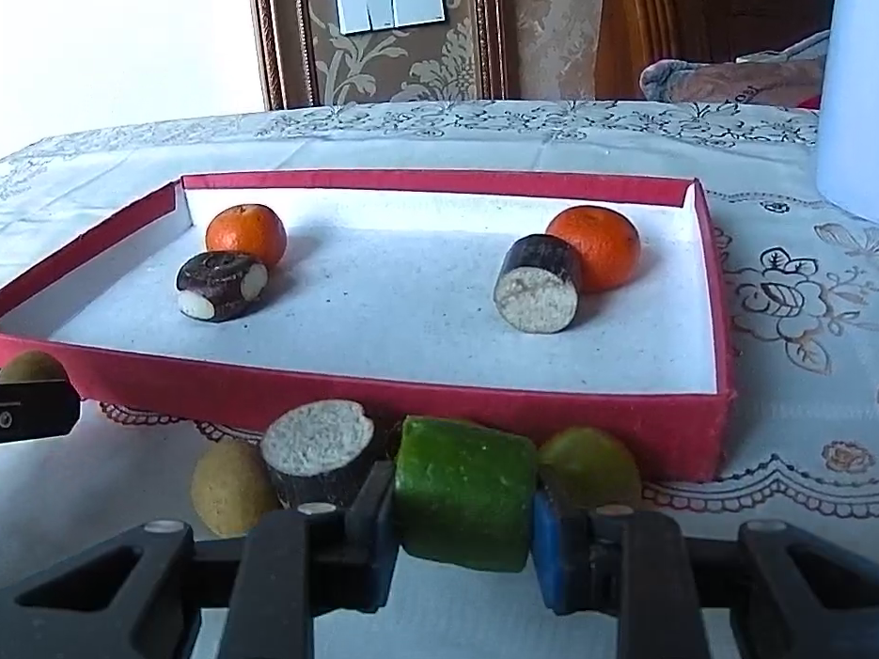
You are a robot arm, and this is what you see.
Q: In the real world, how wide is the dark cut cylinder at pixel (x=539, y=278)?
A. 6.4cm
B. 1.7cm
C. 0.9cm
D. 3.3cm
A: D. 3.3cm
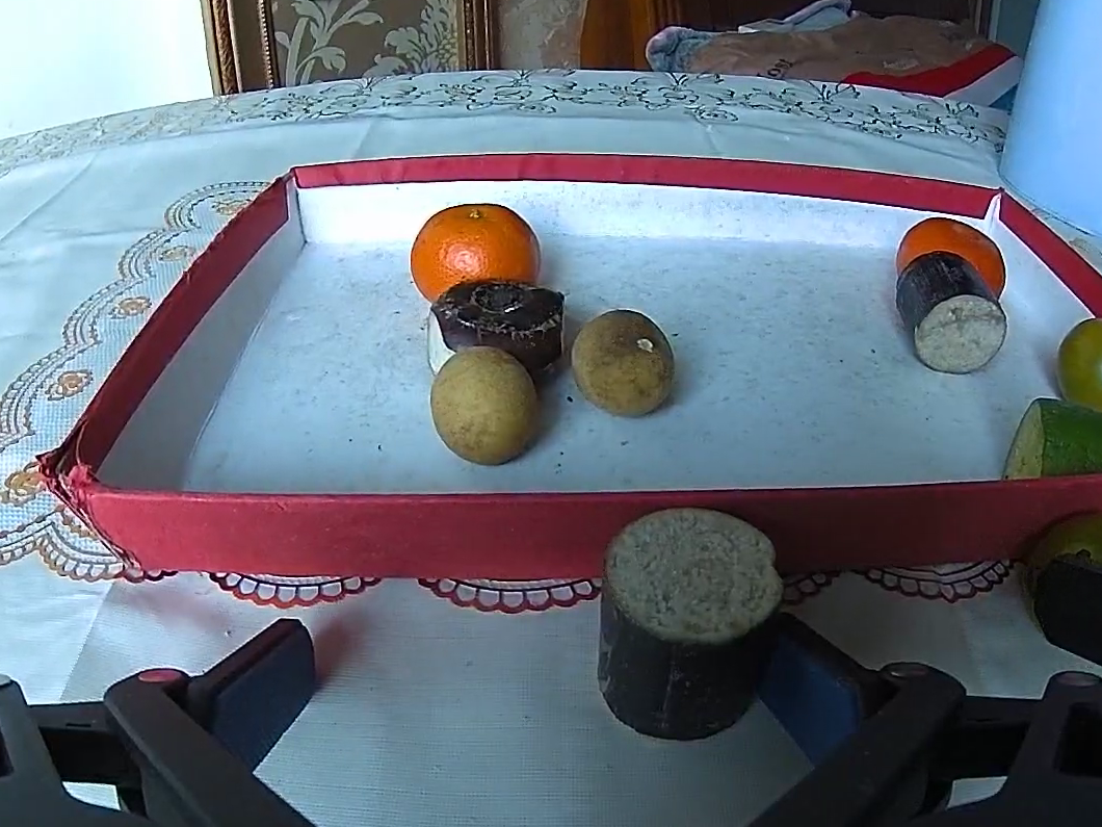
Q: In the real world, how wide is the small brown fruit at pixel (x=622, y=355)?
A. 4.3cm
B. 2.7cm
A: B. 2.7cm
